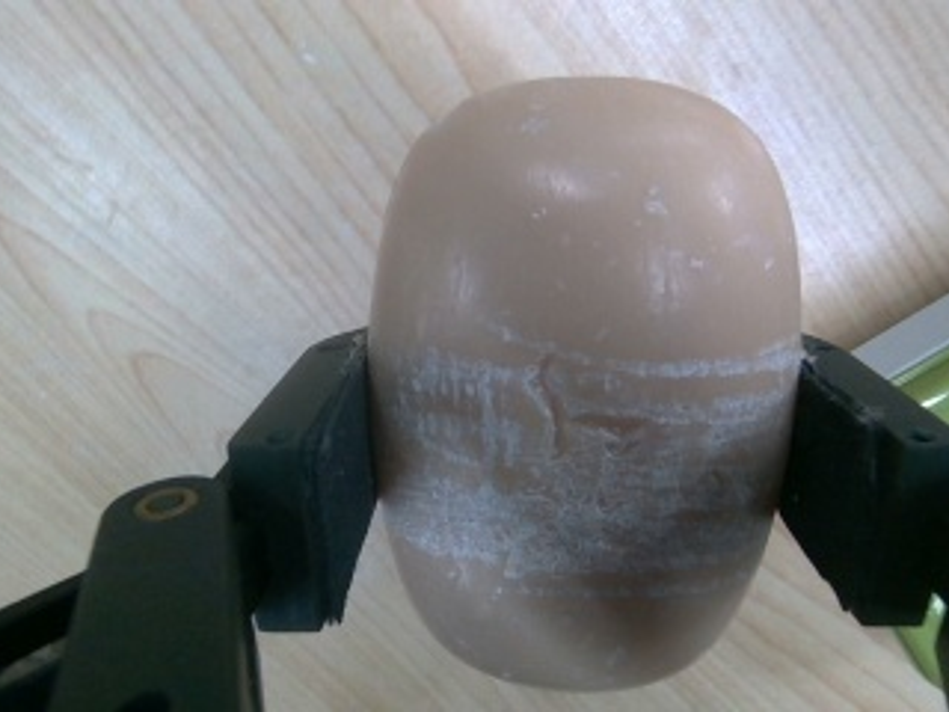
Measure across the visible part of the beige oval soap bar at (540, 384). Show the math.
Actual size ≈ 5.4 cm
Endpoints: (372, 384), (793, 384)
Apparent size = 793 − 372 = 421 px
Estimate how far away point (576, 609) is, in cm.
8.4
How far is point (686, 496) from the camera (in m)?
0.080
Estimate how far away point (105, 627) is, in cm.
5.2
